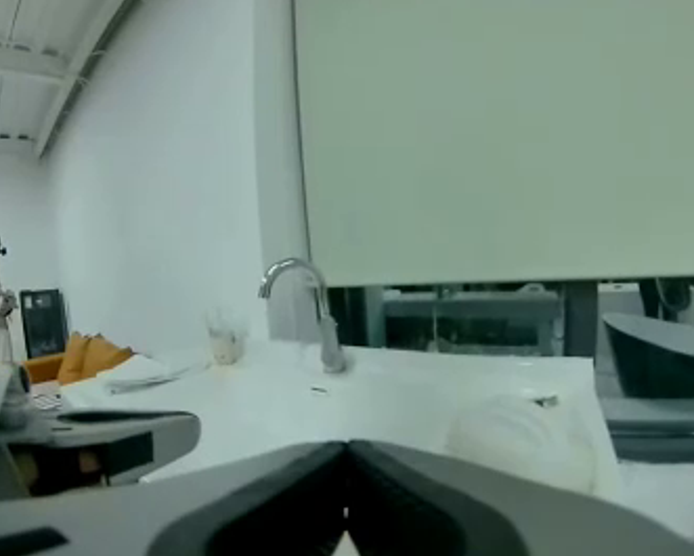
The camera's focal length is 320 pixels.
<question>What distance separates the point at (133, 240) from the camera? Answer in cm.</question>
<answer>About 131.2 cm from the camera.</answer>
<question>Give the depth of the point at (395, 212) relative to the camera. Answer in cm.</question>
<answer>It's roughly 82.8 cm from the lens.</answer>
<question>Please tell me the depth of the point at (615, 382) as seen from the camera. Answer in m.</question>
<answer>Estimated at 1.097 m.</answer>
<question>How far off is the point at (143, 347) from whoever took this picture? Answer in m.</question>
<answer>That's 1.350 m.</answer>
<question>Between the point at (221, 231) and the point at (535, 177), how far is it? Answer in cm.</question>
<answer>Roughly 88.0 cm in a straight line.</answer>
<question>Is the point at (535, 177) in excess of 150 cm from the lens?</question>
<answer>No</answer>
